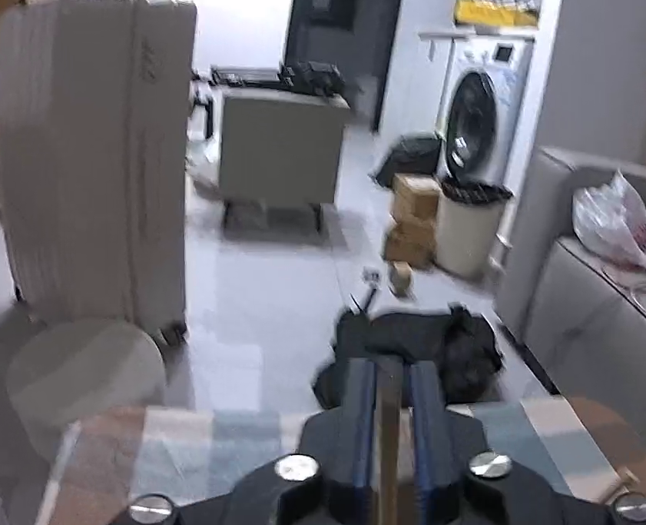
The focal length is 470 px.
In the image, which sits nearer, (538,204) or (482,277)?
(538,204)

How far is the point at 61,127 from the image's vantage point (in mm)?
664

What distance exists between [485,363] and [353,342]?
0.290 m

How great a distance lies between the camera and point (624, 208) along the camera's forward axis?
0.876 meters

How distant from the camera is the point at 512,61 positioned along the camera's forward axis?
153.6cm

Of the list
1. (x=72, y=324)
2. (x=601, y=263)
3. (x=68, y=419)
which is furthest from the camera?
(x=601, y=263)

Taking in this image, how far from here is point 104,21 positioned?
2.064 feet

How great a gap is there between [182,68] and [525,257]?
899mm

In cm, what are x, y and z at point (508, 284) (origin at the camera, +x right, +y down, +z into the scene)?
(49.3, 5.8, 119.5)

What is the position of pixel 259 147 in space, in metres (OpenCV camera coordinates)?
(-0.223, -0.389, 1.577)

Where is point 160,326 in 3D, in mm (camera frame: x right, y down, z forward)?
(-356, 136, 981)

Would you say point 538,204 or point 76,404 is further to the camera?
point 538,204

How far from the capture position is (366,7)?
118.12 inches

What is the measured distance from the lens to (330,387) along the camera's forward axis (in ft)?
3.004

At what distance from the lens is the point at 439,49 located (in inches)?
105.56

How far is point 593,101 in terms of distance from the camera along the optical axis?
1.422 m

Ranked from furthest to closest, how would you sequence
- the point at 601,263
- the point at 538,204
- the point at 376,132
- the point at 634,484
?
1. the point at 376,132
2. the point at 538,204
3. the point at 601,263
4. the point at 634,484

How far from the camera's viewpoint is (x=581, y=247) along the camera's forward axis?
930mm

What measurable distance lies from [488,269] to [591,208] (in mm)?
723

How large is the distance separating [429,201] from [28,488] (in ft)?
5.159

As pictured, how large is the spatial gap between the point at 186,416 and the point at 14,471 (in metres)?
0.531

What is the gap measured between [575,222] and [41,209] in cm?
107.6

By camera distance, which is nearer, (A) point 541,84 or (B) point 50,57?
(B) point 50,57
